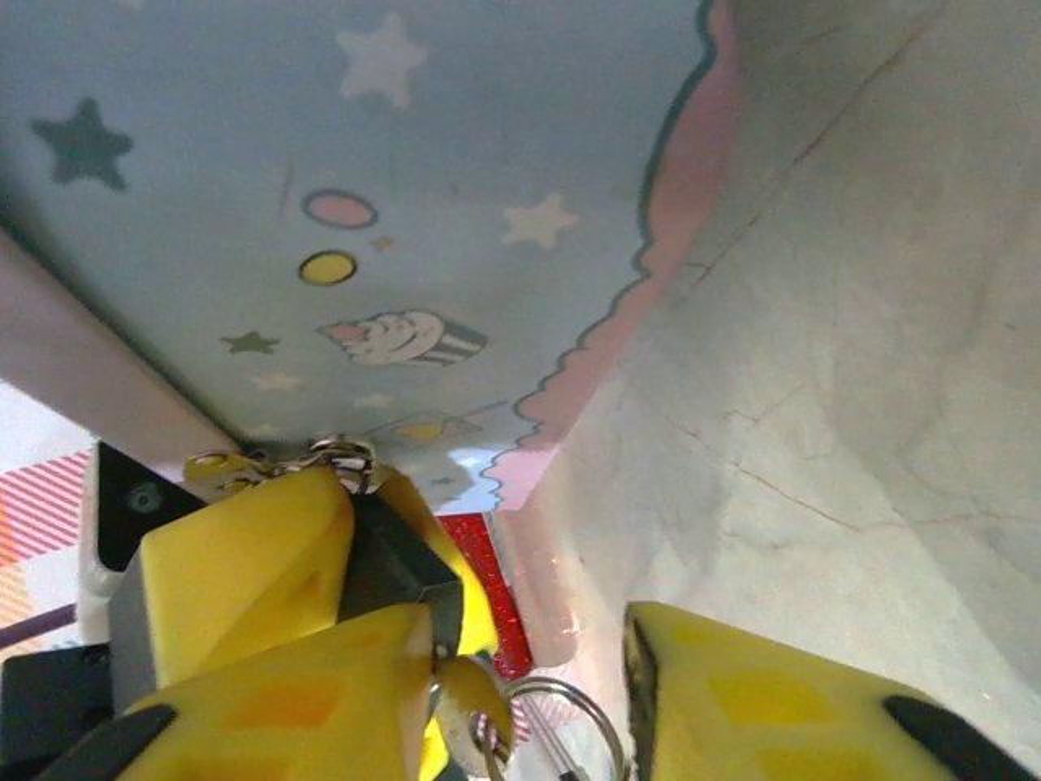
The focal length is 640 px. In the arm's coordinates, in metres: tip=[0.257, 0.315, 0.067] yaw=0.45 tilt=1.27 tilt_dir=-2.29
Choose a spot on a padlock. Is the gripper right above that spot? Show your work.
Padlock: at (389, 560)
Spot straight below the gripper: (835, 524)
Error right in the picture ≈ -0.016 m
Error up in the picture ≈ 0.003 m
Picture right, in the arm's axes = (cos(yaw), sin(yaw)) = (cos(0.45), sin(0.45)) = (0.900, 0.435)
Picture up, in the arm's axes = (-sin(yaw), cos(yaw)) = (-0.435, 0.900)
Move = error right * picture right + error up * picture up = -0.016 * (0.900, 0.435) + 0.003 * (-0.435, 0.900) = (-0.016, -0.004) m
New position = tip + move = (0.257, 0.315) + (-0.016, -0.004) = (0.241, 0.311) m
Length of the move = sqrt((-0.016)^2 + (-0.004)^2) = 0.016 m
Lined up (within 0.02 m)? 0.016 < 0.02, so yes
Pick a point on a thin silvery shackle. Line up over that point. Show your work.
Thin silvery shackle: at (335, 458)
Spot straight below the gripper: (835, 524)
Error right in the picture ≈ -0.044 m
Error up in the picture ≈ -0.003 m
Picture right, in the arm's axes = (cos(yaw), sin(yaw)) = (cos(0.45), sin(0.45)) = (0.900, 0.435)
Picture up, in the arm's axes = (-sin(yaw), cos(yaw)) = (-0.435, 0.900)
Move = error right * picture right + error up * picture up = -0.044 * (0.900, 0.435) + (-0.003) * (-0.435, 0.900) = (-0.038, -0.022) m
New position = tip + move = (0.257, 0.315) + (-0.038, -0.022) = (0.219, 0.293) m
Length of the move = sqrt((-0.038)^2 + (-0.022)^2) = 0.044 m
Lined up before moving (within 0.02 m)? 0.044 >= 0.02, so no
